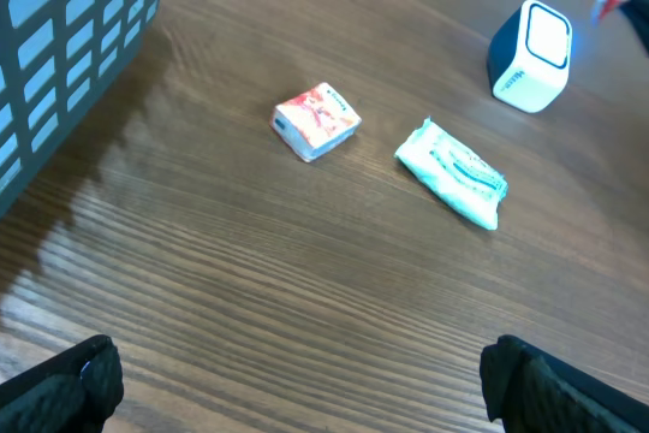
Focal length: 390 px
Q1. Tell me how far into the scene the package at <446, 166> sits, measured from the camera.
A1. Maybe 39cm.

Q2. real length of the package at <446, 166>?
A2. I'd say 11cm.

